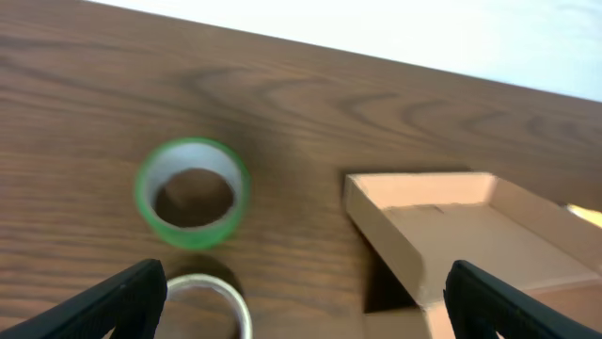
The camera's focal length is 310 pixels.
- forward distance from fingertips along the gripper's pointing direction to the box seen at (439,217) (cm): 20.6
- end effector lateral offset to the box (cm): 15.0 right
- approach-axis distance from the jaw tips to the tape roll seen at (189,153) (cm): 19.2
- L/R offset from the jaws to the tape roll seen at (189,153) (cm): 10.6 left
